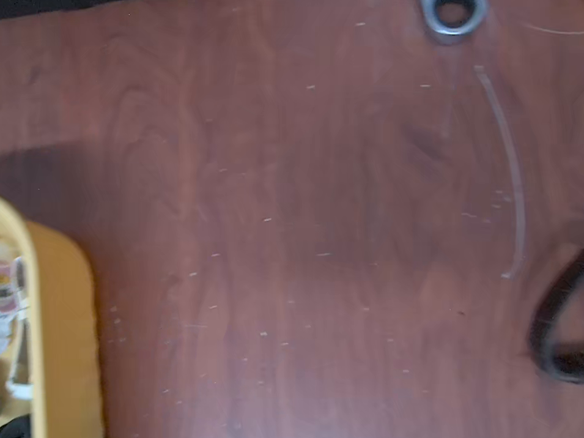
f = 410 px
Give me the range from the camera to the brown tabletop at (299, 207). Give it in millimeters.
251 millimeters
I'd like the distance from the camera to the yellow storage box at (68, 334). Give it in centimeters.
21.7 centimeters
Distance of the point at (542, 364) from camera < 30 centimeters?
yes
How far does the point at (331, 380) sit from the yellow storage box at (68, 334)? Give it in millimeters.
144 millimeters
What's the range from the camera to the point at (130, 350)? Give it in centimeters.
25.0 centimeters
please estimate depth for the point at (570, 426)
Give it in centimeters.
20.6 centimeters
